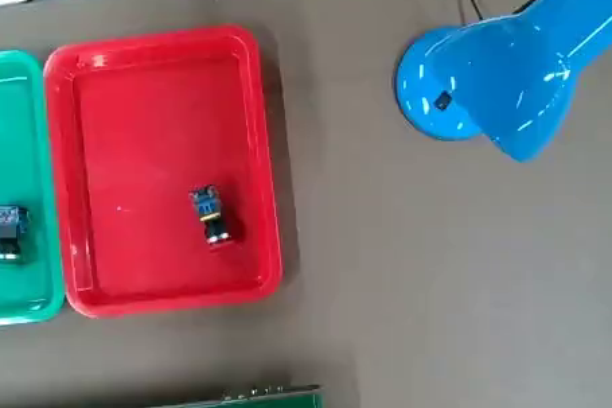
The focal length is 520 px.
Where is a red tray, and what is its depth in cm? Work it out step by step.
Position in the image: (159, 115)
Opposite edges: (148, 37), (177, 307)
Size in the image = √((177 − 148)² + (307 − 37)²) = 272 px
Actual size ≈ 32.6 cm
Distance from the camera = focal length × actual size / size in the image = 520 × 32.6 / 272 = 62.3 cm
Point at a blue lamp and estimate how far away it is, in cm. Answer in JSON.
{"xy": [496, 77], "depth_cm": 34.2}
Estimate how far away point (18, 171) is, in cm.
65.7
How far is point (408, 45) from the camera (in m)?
0.646
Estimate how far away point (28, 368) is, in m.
0.658
